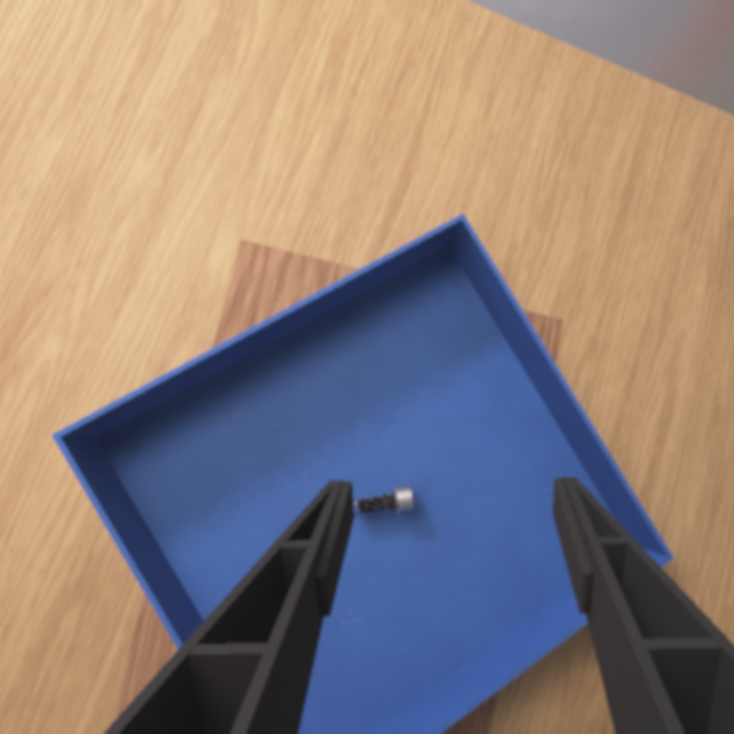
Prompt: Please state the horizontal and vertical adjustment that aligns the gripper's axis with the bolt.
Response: 3.3 cm to the left and 12.1 cm down, then it's aligned.

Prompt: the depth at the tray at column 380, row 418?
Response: It's 36.1 cm away.

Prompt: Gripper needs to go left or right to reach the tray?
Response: Easy: left.

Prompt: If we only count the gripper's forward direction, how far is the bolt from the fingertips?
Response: I'd say 18.6 cm.

